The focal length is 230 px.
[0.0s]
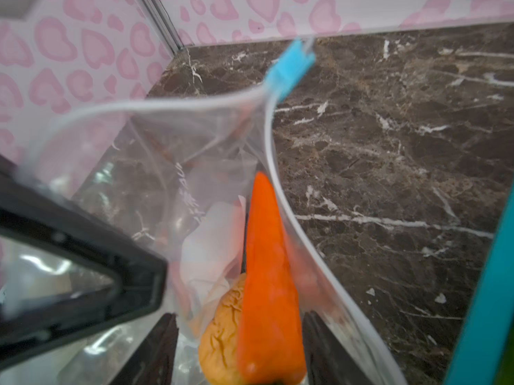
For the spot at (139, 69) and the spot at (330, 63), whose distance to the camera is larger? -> I'd go with the spot at (139, 69).
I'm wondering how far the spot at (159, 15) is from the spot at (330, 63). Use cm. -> Around 45.9 cm, point to point.
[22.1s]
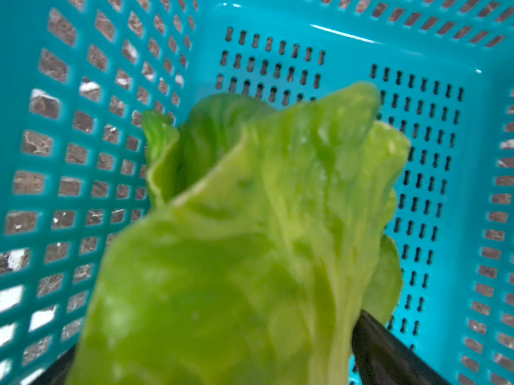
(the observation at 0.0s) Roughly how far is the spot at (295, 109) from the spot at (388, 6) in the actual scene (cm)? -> Roughly 21.7 cm in a straight line.
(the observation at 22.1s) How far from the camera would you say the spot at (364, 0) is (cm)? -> Around 14.5 cm.
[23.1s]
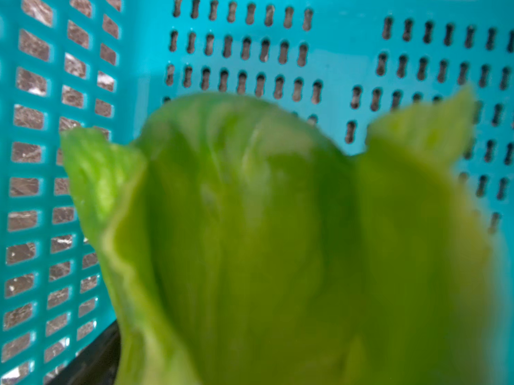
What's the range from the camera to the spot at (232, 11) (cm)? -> I'd say 11.2 cm.
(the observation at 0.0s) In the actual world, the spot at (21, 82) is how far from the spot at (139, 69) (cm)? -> approx 25.0 cm
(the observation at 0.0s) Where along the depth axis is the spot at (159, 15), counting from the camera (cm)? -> Close to 56.2 cm.
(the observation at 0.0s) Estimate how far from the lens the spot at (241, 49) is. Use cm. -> The spot at (241, 49) sits about 49.7 cm away.
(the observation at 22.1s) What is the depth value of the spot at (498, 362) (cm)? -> 14.5 cm, roughly.
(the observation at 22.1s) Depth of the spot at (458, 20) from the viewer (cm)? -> About 14.5 cm from the camera.
